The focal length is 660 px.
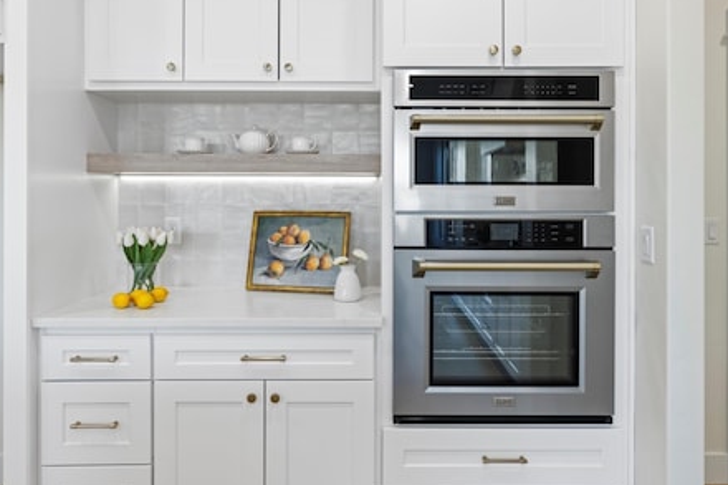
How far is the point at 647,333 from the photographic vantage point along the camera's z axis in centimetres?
216

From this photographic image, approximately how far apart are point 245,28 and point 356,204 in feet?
2.87

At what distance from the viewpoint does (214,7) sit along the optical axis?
2.52m

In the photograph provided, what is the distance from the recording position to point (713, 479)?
3030 mm

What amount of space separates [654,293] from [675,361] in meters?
0.22

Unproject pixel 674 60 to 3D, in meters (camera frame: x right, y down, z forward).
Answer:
(0.94, -0.55, 1.97)

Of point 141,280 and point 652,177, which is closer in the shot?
point 652,177

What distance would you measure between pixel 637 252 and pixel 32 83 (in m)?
2.10

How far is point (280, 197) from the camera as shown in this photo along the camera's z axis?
2.92m

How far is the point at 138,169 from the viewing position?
2582mm

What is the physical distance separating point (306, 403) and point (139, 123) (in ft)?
4.84

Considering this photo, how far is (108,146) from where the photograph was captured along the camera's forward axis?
2.80 metres

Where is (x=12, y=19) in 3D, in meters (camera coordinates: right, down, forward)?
(-1.14, -0.73, 2.13)

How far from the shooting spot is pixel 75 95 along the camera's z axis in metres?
2.48

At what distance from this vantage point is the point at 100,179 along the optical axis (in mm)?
2749

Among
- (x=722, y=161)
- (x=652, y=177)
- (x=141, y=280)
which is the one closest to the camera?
(x=652, y=177)

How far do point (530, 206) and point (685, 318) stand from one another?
0.60m

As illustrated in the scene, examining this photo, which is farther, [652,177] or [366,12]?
[366,12]

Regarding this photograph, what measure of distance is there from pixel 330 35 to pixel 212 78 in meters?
0.48

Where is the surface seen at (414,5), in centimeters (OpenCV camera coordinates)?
(17, -82, 224)

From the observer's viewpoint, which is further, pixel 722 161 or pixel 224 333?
pixel 722 161

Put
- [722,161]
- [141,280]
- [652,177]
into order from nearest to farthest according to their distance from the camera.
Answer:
1. [652,177]
2. [141,280]
3. [722,161]

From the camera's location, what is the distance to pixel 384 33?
2.24 metres
